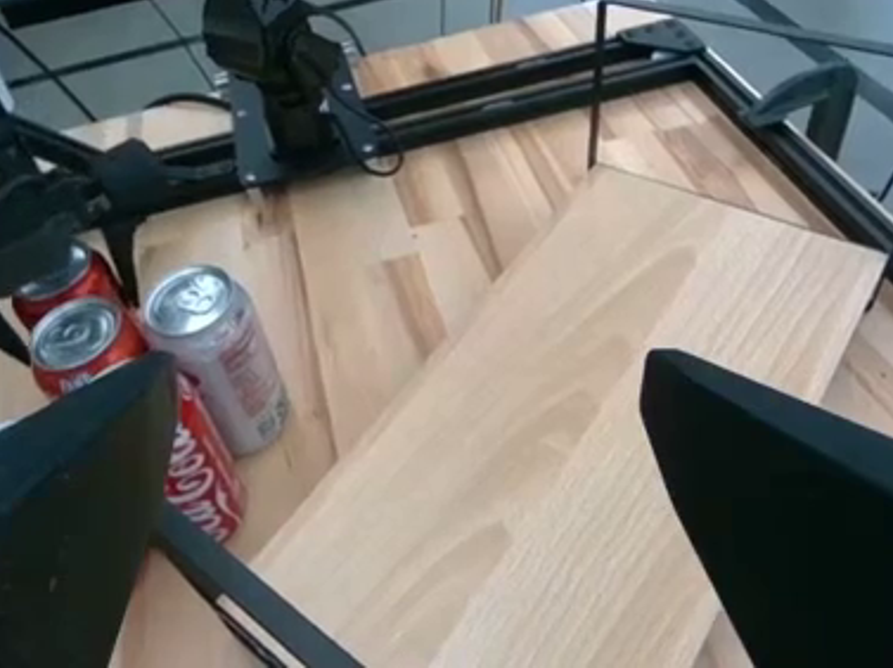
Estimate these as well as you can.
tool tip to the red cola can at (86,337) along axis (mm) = 293
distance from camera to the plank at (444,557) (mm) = 389
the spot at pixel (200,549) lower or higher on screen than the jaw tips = lower
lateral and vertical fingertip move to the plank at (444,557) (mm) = right: 37 / down: 229
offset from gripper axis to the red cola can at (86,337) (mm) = left: 159 / down: 145
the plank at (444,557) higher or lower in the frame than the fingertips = lower
